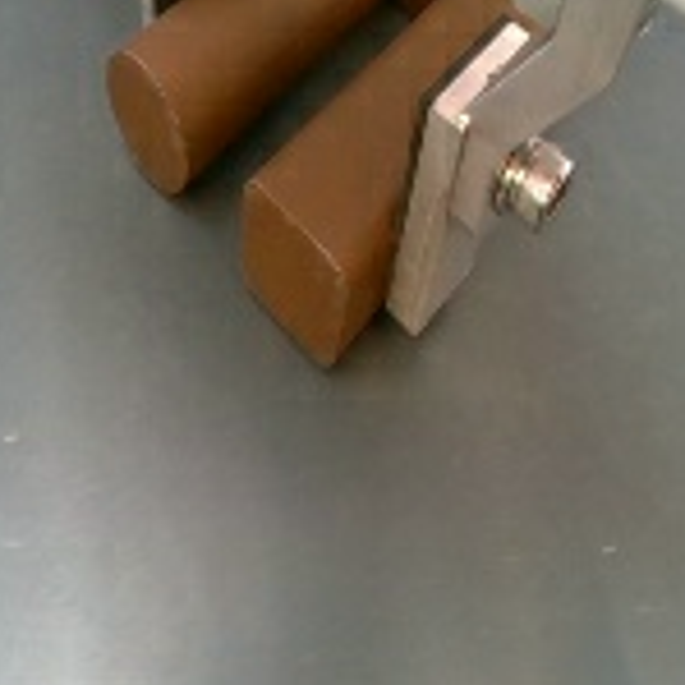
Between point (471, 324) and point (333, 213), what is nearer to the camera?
point (333, 213)

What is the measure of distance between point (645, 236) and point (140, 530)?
11.5 centimetres

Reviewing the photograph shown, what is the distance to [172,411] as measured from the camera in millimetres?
128

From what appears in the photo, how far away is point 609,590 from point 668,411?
32 millimetres

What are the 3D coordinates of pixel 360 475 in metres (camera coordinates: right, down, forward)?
(0.003, 0.018, 0.129)

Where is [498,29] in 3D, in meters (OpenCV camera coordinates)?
(0.024, -0.036, 0.113)

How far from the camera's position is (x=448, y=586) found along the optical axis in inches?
4.88

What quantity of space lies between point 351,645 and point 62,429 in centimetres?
5.7

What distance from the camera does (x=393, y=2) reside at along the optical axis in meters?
0.18

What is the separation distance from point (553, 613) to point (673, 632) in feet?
0.07

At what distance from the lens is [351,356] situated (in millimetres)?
139

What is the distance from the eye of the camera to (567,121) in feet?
0.57

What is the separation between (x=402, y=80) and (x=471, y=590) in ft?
0.23

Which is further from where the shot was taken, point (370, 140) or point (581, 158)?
point (581, 158)

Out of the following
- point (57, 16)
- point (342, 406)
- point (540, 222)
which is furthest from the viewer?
point (57, 16)

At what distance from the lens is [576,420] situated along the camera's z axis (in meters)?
0.14

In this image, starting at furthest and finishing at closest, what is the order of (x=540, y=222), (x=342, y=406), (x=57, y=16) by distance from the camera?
(x=57, y=16), (x=342, y=406), (x=540, y=222)

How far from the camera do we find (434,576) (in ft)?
0.41

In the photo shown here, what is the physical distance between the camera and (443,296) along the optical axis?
136 millimetres

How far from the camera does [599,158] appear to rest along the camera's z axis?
0.558ft

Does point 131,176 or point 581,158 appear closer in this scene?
point 131,176

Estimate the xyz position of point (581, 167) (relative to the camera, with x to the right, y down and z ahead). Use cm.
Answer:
(5.3, -3.0, 16.8)

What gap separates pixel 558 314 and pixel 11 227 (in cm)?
11.1
